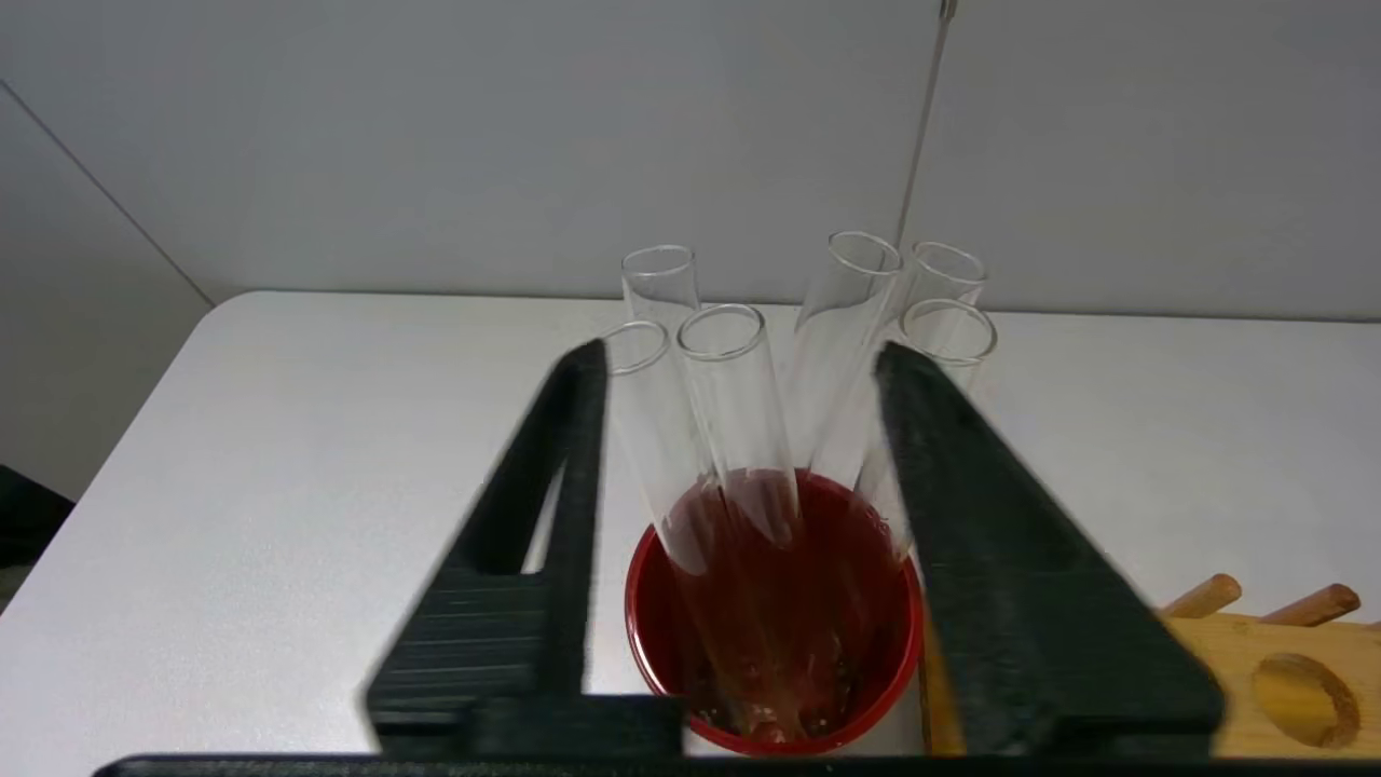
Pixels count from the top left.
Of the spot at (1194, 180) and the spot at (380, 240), the spot at (380, 240) is lower.
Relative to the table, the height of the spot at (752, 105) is 121 mm.
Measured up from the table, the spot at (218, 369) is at 0 mm.
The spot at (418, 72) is 137 mm above the table.
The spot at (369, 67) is 140 mm above the table.
